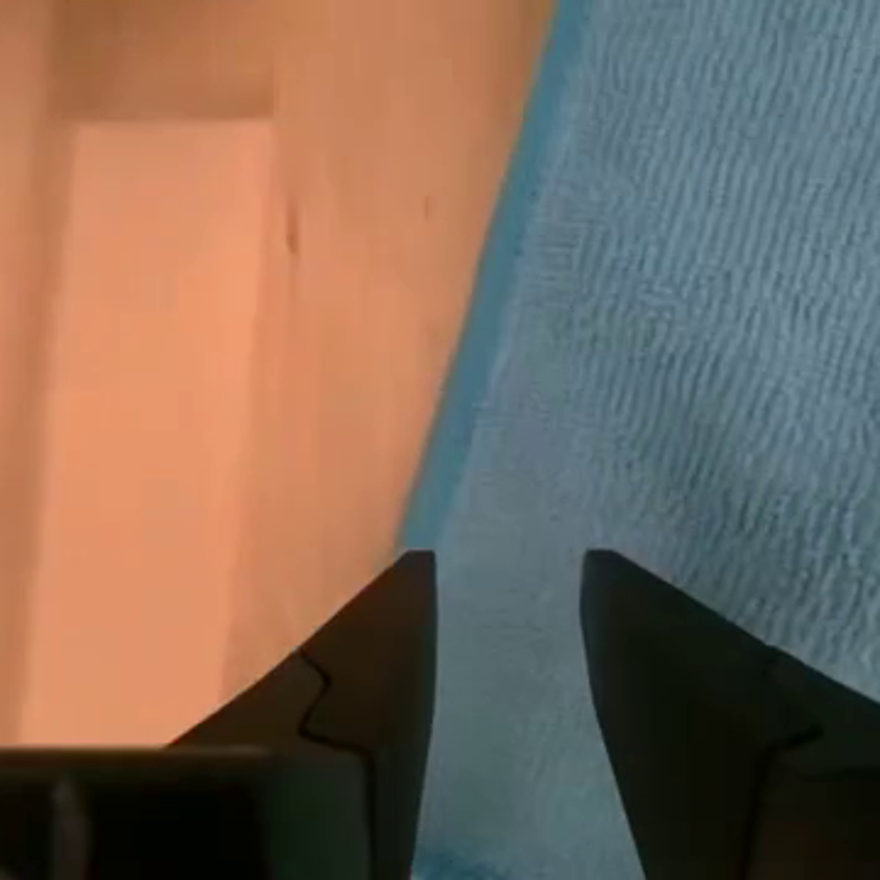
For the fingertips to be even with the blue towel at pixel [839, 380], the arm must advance 1.5 cm.
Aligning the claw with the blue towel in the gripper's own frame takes 4.6 cm to the right and 2.4 cm up.
